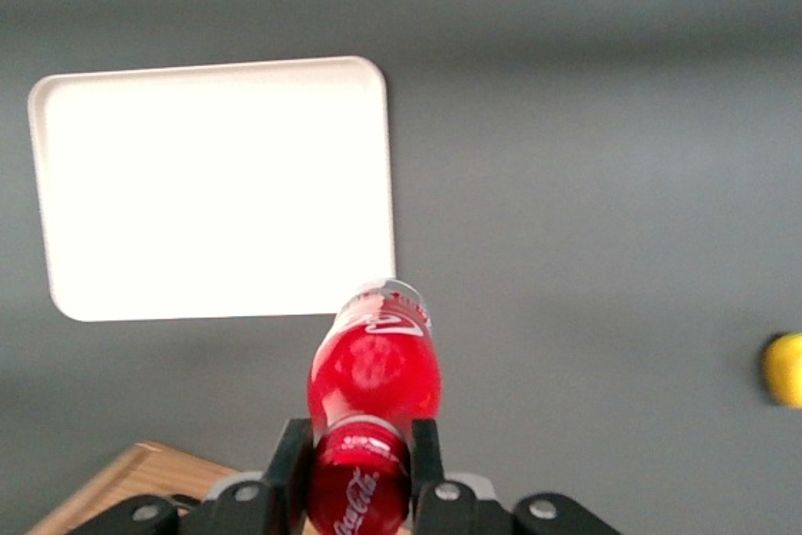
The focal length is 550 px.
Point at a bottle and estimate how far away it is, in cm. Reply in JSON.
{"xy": [369, 375], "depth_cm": 17.9}
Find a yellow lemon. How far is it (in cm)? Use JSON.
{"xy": [798, 369], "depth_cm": 55.4}
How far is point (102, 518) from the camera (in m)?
0.102
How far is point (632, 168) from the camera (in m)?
0.569
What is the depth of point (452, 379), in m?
0.610
